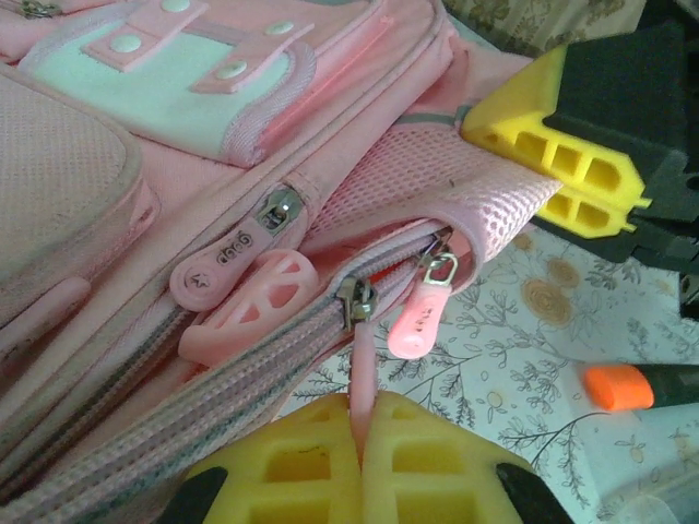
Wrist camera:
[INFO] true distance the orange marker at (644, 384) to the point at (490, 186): 8.1 in.
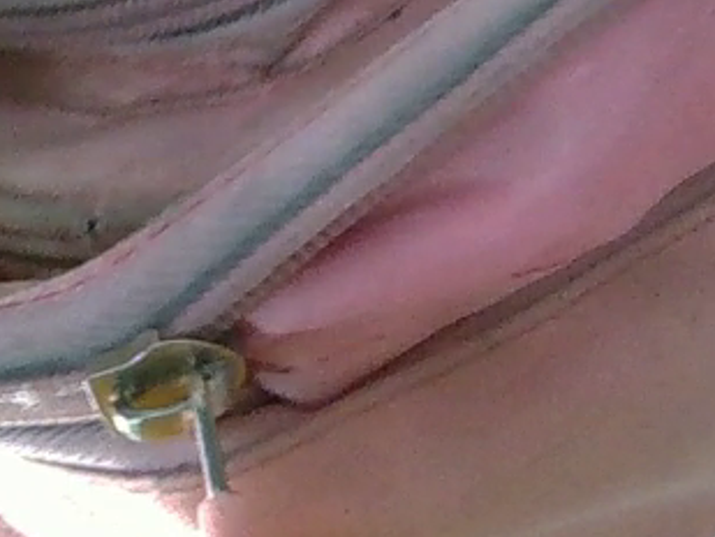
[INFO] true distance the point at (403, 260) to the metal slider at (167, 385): 1.0 in.
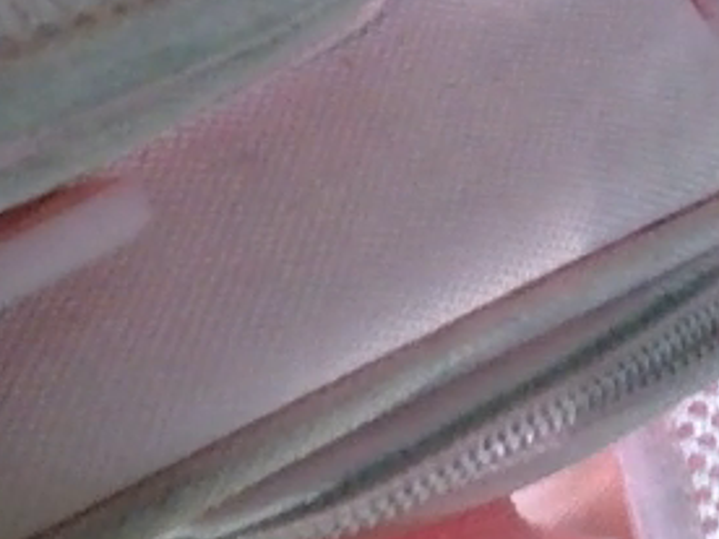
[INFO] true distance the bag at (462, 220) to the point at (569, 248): 0.4 in.
